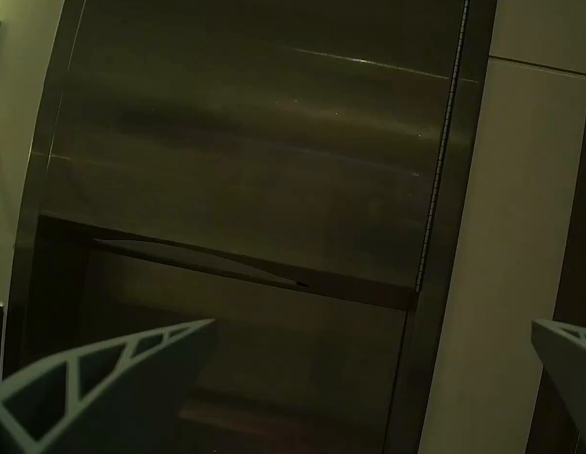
<question>Quick one: depth of the surface at (438, 60)?</question>
<answer>16.1 inches</answer>
<question>Quick one: depth of the surface at (41, 244)?</question>
<answer>19.7 inches</answer>
<question>Quick one: depth of the surface at (170, 0)?</question>
<answer>18.1 inches</answer>
<question>Quick one: depth of the surface at (553, 177)?</question>
<answer>15.5 inches</answer>
<question>Quick one: depth of the surface at (485, 418)?</question>
<answer>16.3 inches</answer>
